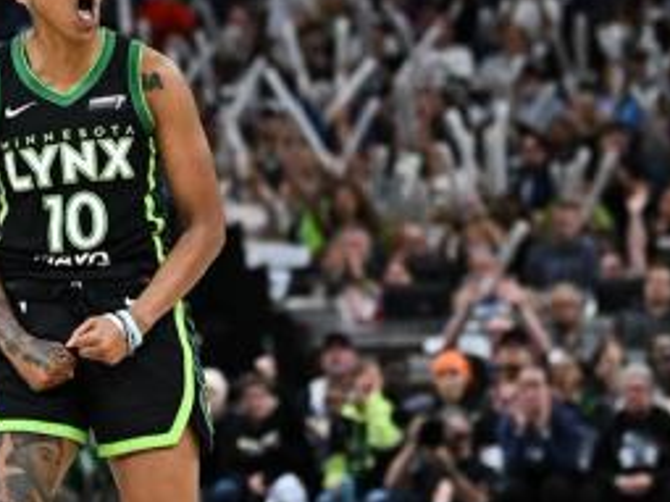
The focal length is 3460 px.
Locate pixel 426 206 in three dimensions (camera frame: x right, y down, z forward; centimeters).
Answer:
(62, -30, 2336)

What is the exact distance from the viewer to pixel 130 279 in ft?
23.6

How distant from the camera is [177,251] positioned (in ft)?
23.6

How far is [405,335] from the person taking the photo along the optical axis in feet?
73.9

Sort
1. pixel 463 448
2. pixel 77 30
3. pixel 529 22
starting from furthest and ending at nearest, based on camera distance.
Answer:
pixel 529 22
pixel 463 448
pixel 77 30

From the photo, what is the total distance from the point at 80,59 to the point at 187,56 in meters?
19.0

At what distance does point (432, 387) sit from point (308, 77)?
4190 millimetres

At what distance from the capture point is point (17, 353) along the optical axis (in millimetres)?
7074

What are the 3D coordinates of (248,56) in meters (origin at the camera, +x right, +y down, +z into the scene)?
(-0.65, -1.45, 25.79)

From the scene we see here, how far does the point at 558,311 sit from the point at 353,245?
2.17m

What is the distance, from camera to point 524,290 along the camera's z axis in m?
21.6

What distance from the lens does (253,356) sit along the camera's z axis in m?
22.8

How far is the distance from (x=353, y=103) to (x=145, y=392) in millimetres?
18127

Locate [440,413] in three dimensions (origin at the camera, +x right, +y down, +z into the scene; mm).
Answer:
(604, 936, 19896)

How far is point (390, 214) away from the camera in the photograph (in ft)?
77.1

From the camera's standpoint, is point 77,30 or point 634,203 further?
point 634,203

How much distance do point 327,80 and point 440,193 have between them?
2.33 meters

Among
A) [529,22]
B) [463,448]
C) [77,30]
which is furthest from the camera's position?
[529,22]

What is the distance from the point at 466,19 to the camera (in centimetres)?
2588

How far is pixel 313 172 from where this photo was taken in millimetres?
23501

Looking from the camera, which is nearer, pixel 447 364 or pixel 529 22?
pixel 447 364

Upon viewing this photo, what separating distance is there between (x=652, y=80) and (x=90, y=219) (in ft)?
55.3
